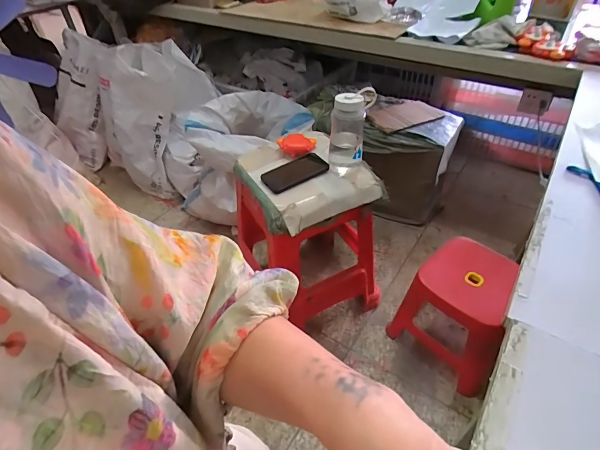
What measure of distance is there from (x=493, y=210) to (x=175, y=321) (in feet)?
5.62

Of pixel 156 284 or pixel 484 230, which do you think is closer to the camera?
pixel 156 284

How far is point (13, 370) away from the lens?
0.562 feet

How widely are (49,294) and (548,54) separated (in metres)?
1.15

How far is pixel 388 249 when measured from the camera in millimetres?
1467

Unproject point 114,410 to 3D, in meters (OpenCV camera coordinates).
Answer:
(-0.102, 0.102, 0.202)

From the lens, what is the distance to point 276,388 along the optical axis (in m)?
0.24

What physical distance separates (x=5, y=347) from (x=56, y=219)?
66 millimetres

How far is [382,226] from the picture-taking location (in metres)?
1.66

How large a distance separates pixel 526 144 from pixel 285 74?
119.5 cm

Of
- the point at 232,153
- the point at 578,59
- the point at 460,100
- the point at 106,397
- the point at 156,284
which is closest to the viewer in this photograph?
the point at 106,397

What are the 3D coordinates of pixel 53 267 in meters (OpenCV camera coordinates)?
(-0.123, 0.021, 0.183)

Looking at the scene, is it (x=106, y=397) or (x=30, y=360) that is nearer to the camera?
(x=30, y=360)

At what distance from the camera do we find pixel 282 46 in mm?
1651

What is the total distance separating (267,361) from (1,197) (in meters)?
0.18

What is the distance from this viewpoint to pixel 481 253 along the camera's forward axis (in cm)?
104.2

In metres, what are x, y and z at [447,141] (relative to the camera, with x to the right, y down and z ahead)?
(0.539, -0.305, 1.341)

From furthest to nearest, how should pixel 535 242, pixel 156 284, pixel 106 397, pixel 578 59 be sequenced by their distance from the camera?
pixel 578 59
pixel 535 242
pixel 156 284
pixel 106 397

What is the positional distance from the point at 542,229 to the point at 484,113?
1492 millimetres

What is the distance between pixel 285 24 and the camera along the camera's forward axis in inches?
51.43

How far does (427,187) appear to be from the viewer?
56.37 inches

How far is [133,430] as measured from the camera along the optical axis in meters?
0.21

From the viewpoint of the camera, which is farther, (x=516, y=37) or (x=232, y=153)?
(x=232, y=153)
